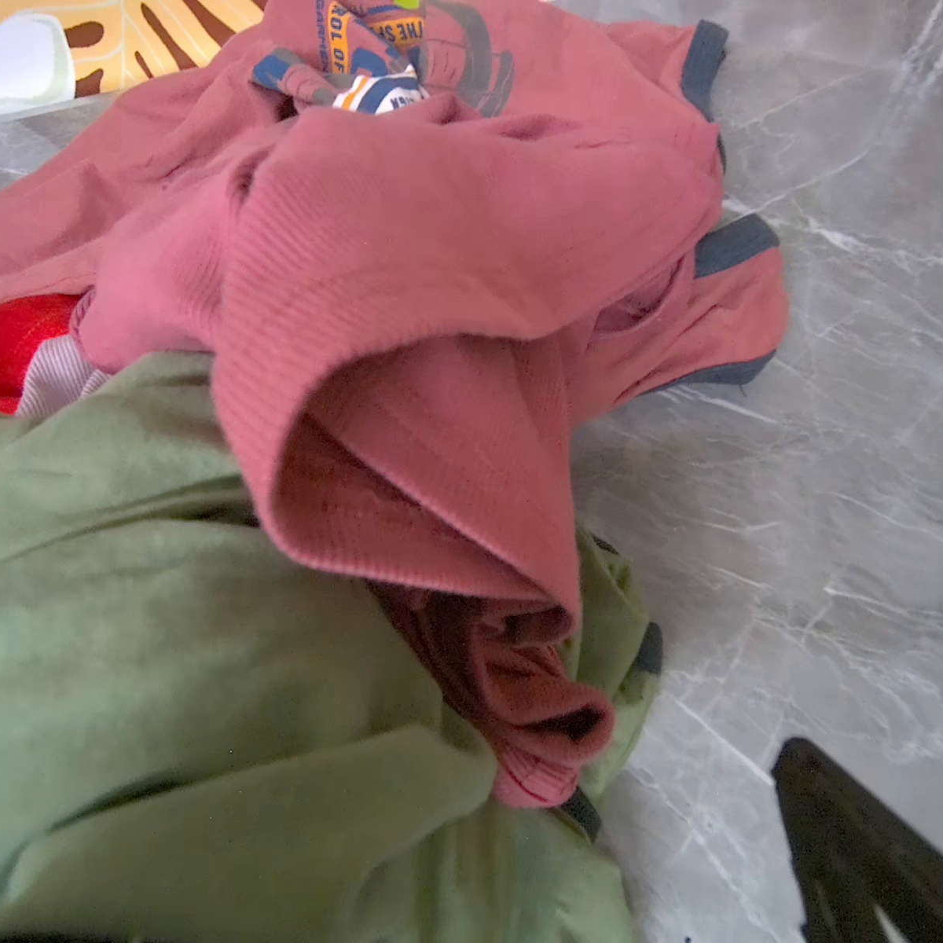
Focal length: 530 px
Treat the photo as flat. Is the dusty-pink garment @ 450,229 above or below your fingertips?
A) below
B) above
B)
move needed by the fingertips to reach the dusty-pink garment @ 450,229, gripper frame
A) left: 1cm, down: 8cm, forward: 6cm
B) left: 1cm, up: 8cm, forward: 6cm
B)
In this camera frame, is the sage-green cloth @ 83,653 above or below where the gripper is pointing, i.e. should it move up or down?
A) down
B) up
B)
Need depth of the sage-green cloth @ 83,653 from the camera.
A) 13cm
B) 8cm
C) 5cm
B)
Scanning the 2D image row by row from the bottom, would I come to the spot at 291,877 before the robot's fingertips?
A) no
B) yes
B)
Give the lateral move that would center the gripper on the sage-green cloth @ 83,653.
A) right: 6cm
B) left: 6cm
B)
